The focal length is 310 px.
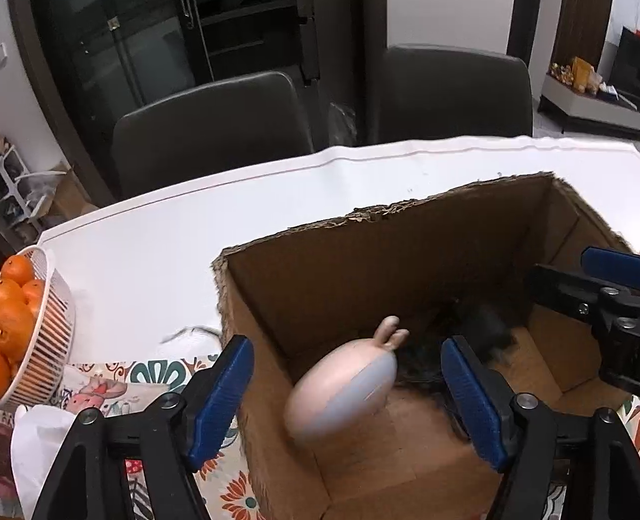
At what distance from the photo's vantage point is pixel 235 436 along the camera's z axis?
0.225 m

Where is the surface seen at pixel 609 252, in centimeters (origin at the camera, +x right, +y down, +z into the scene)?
(15.7, -0.4, 11.2)

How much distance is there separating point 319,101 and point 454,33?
73.8 centimetres

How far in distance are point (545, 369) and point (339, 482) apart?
0.205 m

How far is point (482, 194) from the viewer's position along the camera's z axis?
0.162 metres

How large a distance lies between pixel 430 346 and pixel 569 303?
0.145 m

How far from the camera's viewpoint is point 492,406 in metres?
0.061

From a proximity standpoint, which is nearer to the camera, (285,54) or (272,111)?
(272,111)

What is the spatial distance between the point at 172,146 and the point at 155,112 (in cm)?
7.5

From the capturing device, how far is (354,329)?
0.245 metres

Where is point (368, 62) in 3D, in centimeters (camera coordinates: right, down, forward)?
(18.2, -81.2, 106.8)

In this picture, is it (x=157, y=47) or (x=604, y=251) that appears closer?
(x=604, y=251)

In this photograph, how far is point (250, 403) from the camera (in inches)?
4.46

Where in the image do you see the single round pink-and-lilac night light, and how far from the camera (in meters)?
(341, 395), 0.119 meters

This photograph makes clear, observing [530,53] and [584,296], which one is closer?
[584,296]

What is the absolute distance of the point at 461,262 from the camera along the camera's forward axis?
0.696 ft

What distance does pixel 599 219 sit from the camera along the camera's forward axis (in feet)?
0.444

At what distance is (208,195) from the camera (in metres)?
0.422
